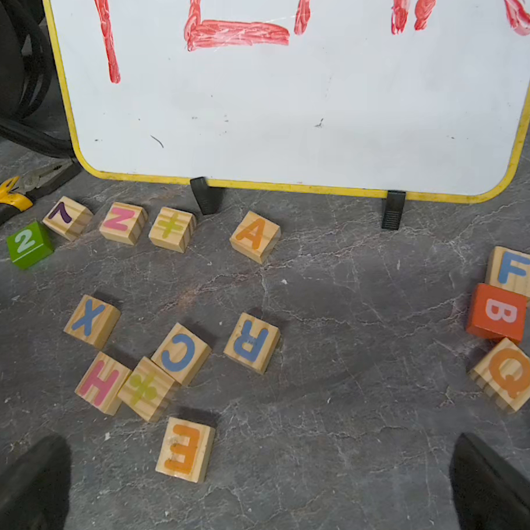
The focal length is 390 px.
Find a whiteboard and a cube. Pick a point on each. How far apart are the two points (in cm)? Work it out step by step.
Whiteboard: at (345, 107), depth ≈ 28.9 cm
Cube: at (31, 246), depth ≈ 34.1 cm
Gap across the image ≈ 27.9 cm
Depth gap = 34.1 − 28.9 = 5.2 cm
Straight-line distance = √(gap across the image² + depth gap²) = √(27.9² + 5.2²) = 28.4 cm
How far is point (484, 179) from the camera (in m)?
0.285
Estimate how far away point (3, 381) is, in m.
0.301
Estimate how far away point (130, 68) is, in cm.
31.1
